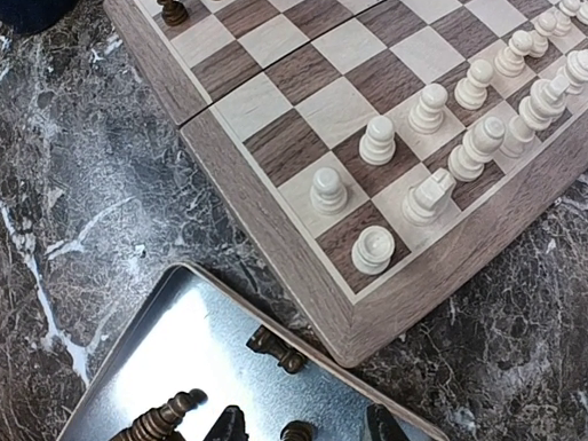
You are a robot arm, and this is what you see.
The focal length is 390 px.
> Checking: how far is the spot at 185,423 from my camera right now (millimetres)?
Somewhere near 180mm.
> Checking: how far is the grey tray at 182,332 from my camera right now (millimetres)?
Somewhere near 191mm.
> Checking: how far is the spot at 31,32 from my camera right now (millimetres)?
Somewhere near 264mm.
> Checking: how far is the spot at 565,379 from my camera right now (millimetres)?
Somewhere near 162mm.
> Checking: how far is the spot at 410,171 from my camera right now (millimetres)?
Somewhere near 173mm.
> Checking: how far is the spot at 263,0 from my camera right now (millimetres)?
Somewhere near 209mm.
